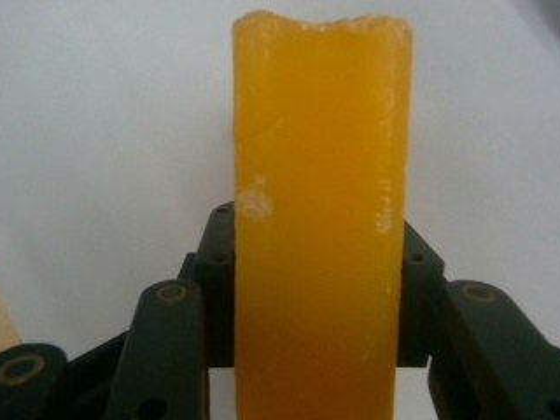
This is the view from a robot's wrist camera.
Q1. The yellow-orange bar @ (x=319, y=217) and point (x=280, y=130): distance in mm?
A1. 17 mm

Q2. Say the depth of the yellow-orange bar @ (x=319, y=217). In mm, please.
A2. 70 mm

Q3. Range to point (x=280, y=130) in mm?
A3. 68 mm

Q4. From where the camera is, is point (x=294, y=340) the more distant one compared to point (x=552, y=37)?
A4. nope

